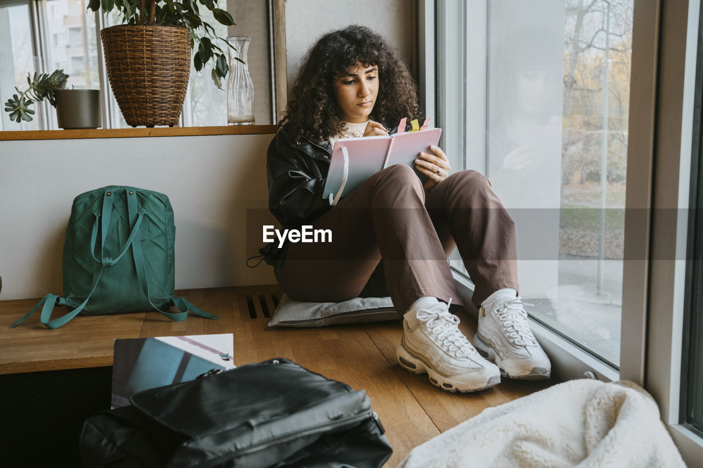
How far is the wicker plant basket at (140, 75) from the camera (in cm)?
187.5
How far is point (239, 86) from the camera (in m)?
2.014
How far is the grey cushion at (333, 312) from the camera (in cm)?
160.0
